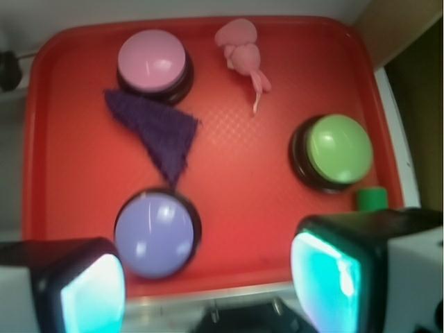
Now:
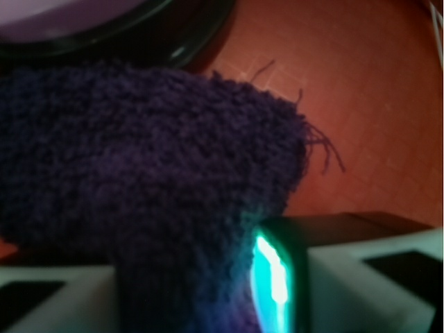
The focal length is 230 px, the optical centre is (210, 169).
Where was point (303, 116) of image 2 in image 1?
[201, 120]
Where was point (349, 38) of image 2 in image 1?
[220, 102]
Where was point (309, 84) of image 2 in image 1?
[204, 112]
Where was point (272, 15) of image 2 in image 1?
[199, 93]
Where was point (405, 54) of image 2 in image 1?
[238, 108]
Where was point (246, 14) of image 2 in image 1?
[192, 92]
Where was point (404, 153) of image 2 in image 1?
[229, 135]
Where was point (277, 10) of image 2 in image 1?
[200, 92]
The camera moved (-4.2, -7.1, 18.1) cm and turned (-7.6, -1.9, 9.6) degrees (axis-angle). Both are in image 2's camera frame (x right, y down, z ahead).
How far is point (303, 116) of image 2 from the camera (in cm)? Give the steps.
In image 1: (201, 120)
Lens distortion: small
Without the rotation = (201, 120) rotated by (7.6, 1.9, -9.6) degrees = (197, 89)
Shift in x = 197 − 303 = -106 px
Pixels from centre = 197 − 210 = -13 px
Depth = (focal length × move right − pixels from centre × move ahead) ÷ shift = (230 × (-4.2) − (-13) × 18.1) ÷ (-106) = (-966 − (-235.3)) ÷ (-106) = -730.7 ÷ (-106) = 6.9 cm
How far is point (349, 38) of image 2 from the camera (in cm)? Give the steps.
In image 1: (220, 102)
Lens distortion: too large to triangulate
Depth by eye ≈ 6.9 cm
